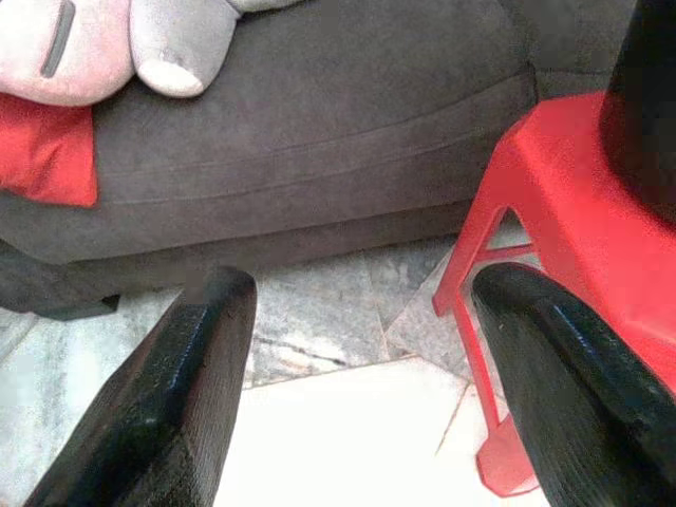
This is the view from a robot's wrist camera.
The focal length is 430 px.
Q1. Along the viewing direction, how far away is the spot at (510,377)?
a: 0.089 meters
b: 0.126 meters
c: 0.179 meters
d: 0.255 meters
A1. a

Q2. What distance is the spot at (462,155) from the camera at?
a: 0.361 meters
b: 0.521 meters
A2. b

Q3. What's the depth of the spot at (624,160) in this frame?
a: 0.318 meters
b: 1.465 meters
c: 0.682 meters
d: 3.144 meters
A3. a

